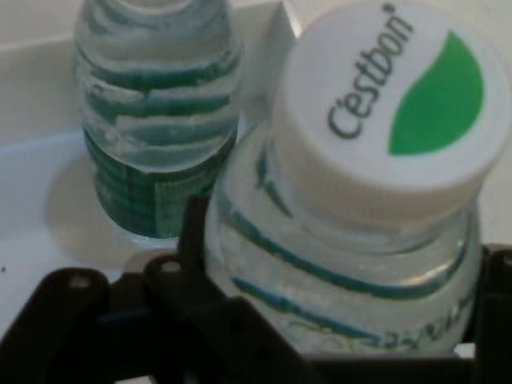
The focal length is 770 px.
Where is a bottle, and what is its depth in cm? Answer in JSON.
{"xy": [159, 47], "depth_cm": 22.6}
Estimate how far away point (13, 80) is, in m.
0.342
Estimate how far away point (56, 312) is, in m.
0.123
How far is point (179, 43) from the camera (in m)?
0.227
